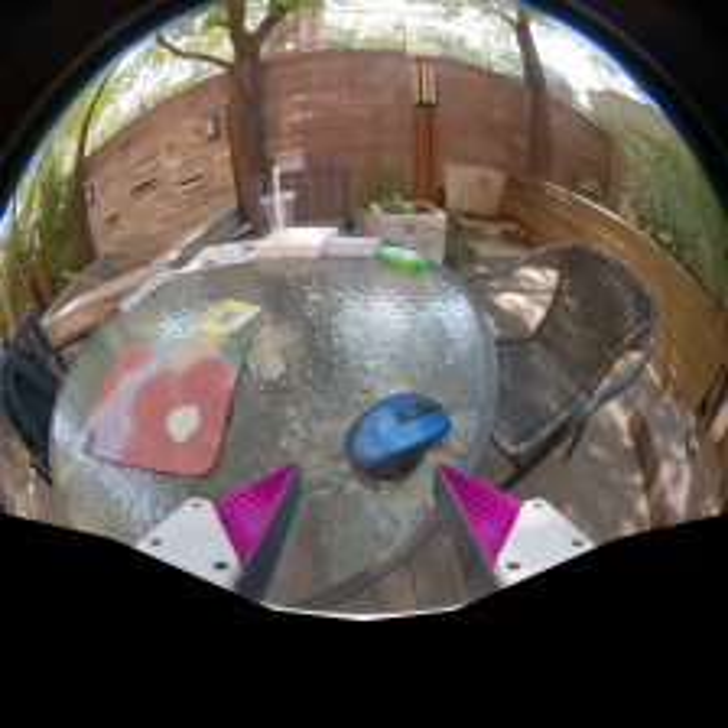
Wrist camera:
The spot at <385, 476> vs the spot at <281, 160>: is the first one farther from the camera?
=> No.
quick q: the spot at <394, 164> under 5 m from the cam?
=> Yes.
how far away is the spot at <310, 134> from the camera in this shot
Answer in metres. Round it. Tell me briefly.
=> Estimated at 2.3 m.
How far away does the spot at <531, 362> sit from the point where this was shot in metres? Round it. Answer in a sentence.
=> It's about 0.8 m away.
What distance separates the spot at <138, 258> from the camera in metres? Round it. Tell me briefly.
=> Somewhere near 2.7 m.
